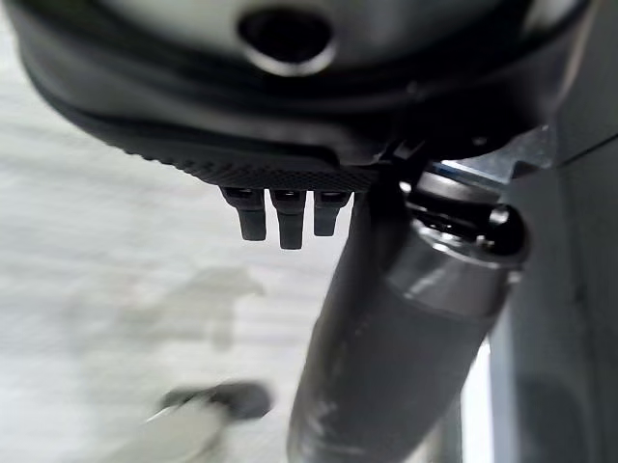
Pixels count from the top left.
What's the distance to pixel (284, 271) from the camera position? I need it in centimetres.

Close to 65.3 cm.

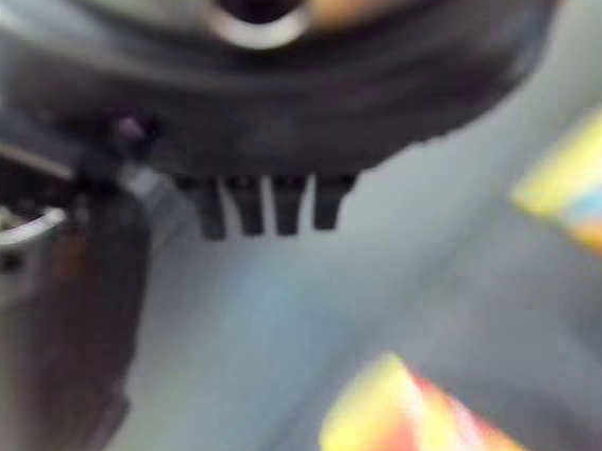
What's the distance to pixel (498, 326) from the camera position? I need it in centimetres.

Close to 30.3 cm.

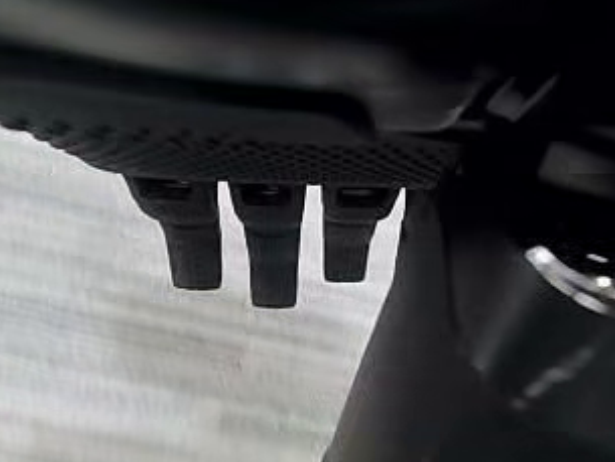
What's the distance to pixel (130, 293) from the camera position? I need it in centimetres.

Close to 59.4 cm.

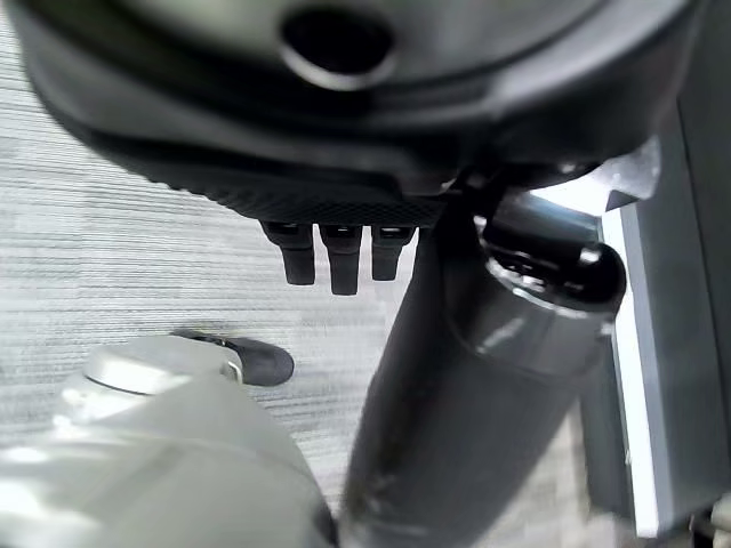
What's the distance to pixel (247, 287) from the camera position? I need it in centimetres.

Close to 59.5 cm.

